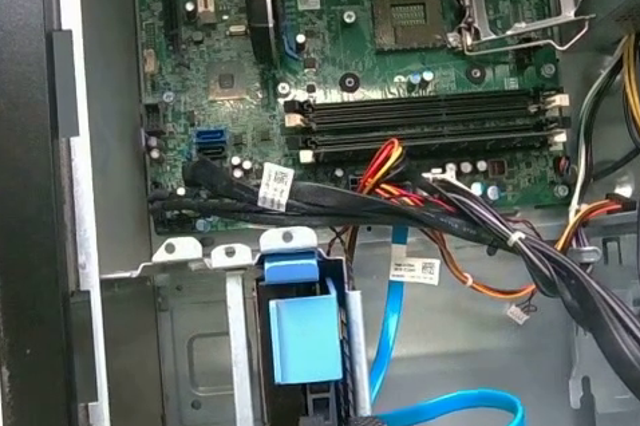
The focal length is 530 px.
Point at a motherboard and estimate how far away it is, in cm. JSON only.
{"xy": [308, 36], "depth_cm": 30.9}
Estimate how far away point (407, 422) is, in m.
0.185
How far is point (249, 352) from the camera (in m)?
0.167
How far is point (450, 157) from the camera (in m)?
0.302
